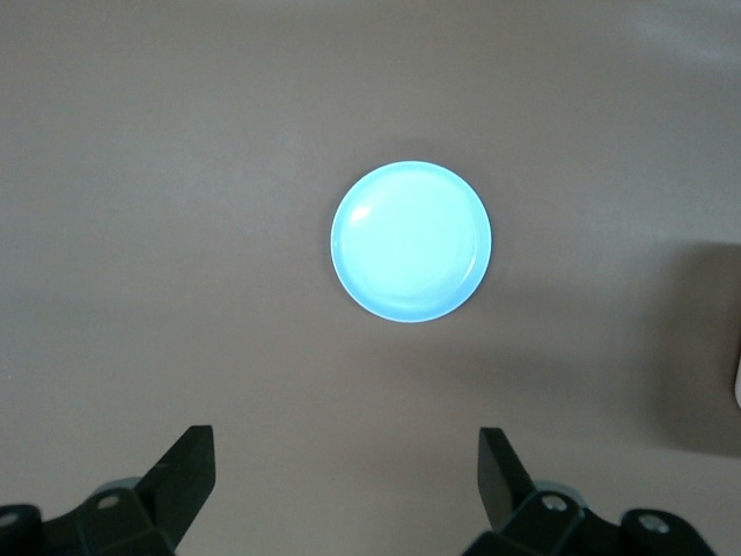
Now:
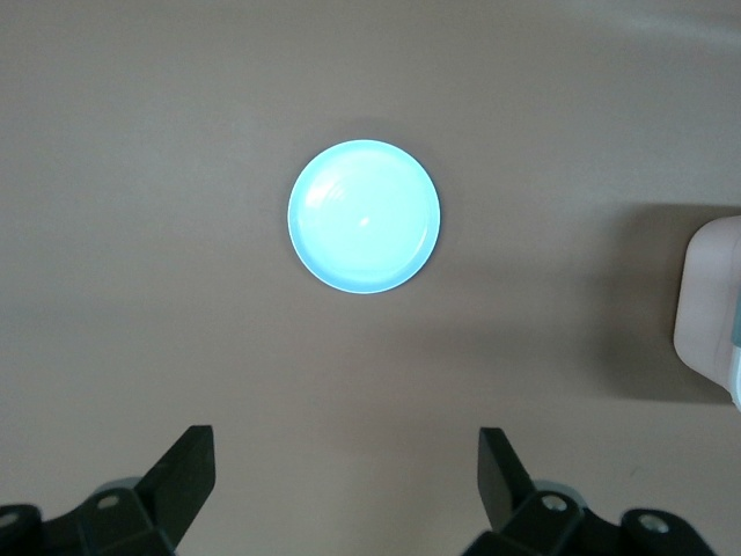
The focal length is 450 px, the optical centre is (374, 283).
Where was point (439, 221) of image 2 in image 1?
[489, 251]
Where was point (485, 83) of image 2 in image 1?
[545, 109]
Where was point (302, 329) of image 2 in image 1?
[337, 355]
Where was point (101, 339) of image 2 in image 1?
[125, 353]
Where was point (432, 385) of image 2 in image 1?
[470, 422]
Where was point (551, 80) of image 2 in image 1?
[615, 109]
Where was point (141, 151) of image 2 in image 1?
[183, 160]
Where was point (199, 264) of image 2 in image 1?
[233, 281]
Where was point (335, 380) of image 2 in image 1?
[367, 411]
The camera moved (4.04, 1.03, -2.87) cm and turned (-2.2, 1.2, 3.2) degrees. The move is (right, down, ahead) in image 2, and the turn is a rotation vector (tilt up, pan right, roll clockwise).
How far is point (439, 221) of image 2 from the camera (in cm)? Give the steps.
Same point in image 1: (489, 251)
Lens distortion: small
With the camera's turn undone = (489, 251) rotated by (2.2, -1.2, -3.2) degrees = (477, 228)
Parallax in x = 477 - 439 = 38 px
Pixels from centre = 477 - 374 = 103 px
Depth = (focal length * move right - pixels from centre * move ahead) / parallax = (450 * 4.04 - 103 * (-2.87)) / 38 = (1818 - (-295.61)) / 38 = 2113.61 / 38 = 55.6 cm
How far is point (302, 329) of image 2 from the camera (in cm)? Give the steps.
Same point in image 1: (337, 355)
Lens distortion: small
With the camera's turn undone = (337, 355) rotated by (2.2, -1.2, -3.2) degrees = (331, 340)
Parallax in x = 331 - 302 = 29 px
Pixels from centre = 331 - 374 = -43 px
Depth = (focal length * move right - pixels from centre * move ahead) / parallax = (450 * 4.04 - (-43) * (-2.87)) / 29 = (1818 - 123.41) / 29 = 1694.59 / 29 = 58.4 cm
